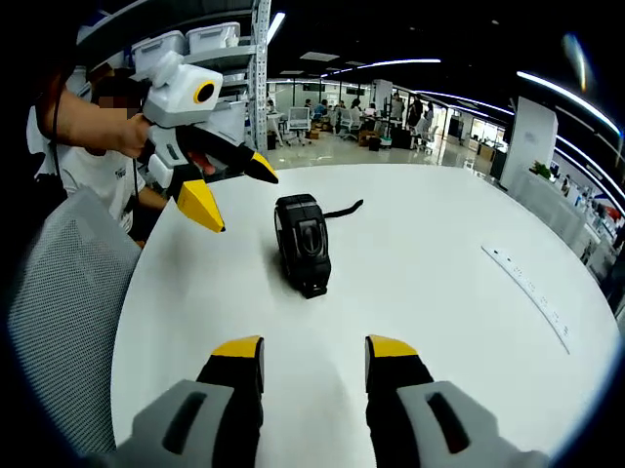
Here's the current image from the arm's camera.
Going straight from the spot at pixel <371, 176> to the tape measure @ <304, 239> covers 0.404 m.
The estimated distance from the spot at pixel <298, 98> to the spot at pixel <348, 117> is 1.803 m.
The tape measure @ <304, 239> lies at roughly 0.193 m from the camera.
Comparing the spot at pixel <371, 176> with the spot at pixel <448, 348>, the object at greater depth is the spot at pixel <371, 176>.
